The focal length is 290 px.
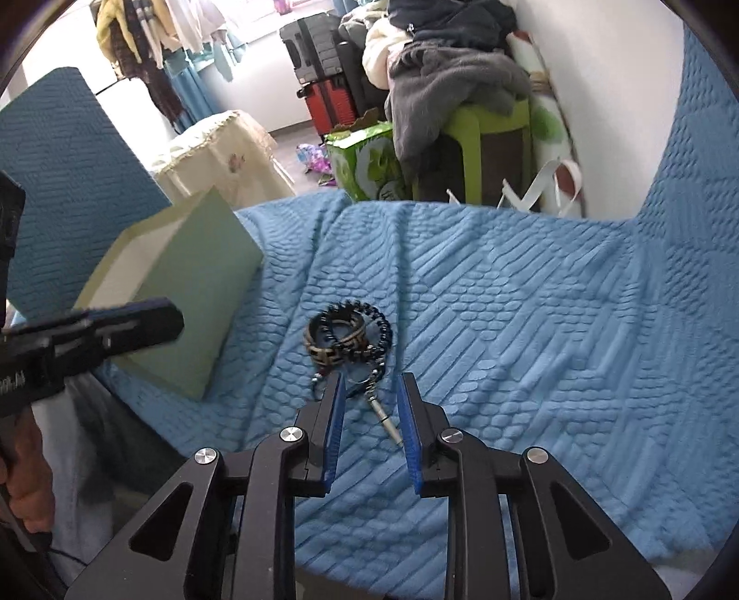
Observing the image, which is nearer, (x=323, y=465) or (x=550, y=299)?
(x=323, y=465)

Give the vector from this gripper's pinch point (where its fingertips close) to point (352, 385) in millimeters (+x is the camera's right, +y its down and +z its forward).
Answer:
(-11, 19, 70)

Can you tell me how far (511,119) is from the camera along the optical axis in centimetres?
42.7

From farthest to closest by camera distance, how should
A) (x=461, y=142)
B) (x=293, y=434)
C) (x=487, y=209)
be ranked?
(x=461, y=142)
(x=487, y=209)
(x=293, y=434)

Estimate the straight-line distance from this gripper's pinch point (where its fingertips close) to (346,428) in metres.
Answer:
0.071

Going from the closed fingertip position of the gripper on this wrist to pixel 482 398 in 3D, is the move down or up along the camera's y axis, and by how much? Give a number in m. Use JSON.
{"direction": "down", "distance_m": 0.025}

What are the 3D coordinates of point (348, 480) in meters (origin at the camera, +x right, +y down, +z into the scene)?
(-0.012, 0.113, 0.160)

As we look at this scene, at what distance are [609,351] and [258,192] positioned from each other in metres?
0.842

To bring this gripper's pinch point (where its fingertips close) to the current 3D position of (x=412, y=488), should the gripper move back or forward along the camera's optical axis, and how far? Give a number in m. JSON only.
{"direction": "forward", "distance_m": 0.021}

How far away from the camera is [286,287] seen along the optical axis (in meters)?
0.273

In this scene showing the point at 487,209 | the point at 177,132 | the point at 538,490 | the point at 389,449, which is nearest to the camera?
the point at 538,490

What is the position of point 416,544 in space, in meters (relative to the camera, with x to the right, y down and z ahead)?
(0.030, 0.145, 0.126)

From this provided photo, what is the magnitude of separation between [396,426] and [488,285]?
137 millimetres

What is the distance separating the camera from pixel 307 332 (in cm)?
21.7

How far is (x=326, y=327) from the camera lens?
221mm

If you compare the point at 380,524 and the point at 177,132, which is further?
the point at 177,132

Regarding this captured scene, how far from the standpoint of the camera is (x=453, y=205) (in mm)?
290

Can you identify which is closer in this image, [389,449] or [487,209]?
[389,449]

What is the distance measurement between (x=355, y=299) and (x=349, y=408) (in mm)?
95

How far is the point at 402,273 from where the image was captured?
250 mm

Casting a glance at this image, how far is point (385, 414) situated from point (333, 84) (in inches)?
60.59

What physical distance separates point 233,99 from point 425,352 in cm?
255.2

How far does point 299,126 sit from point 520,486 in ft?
8.073

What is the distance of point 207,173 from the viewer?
540 mm

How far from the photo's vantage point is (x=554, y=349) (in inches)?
7.02

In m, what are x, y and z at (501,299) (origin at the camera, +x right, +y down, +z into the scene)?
(0.110, -0.006, 0.213)

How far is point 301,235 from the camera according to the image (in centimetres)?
31.9
